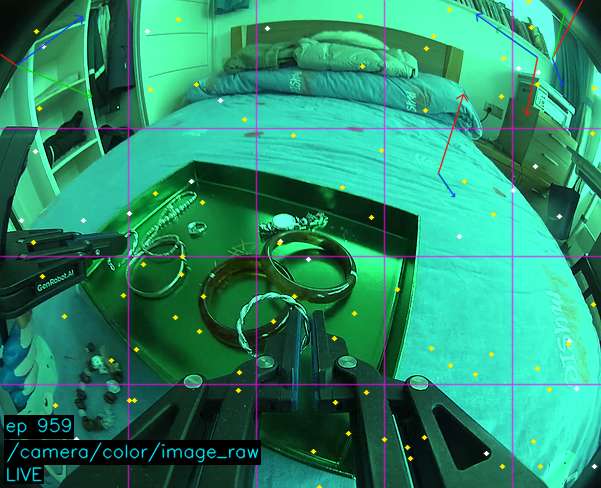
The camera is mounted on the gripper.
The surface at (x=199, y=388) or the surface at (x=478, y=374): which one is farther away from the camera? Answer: surface at (x=478, y=374)
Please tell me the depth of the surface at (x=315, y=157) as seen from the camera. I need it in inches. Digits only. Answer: 14.4
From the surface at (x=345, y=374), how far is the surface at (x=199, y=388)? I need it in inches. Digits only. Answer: 2.0
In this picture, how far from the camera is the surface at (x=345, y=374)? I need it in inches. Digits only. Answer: 2.9
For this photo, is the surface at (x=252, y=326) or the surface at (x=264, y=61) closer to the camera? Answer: surface at (x=252, y=326)
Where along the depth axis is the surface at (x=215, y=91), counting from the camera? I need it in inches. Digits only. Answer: 36.1
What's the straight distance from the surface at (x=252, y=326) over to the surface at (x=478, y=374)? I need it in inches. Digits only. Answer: 7.3
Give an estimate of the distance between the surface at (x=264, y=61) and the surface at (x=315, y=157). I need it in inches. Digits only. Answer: 36.4
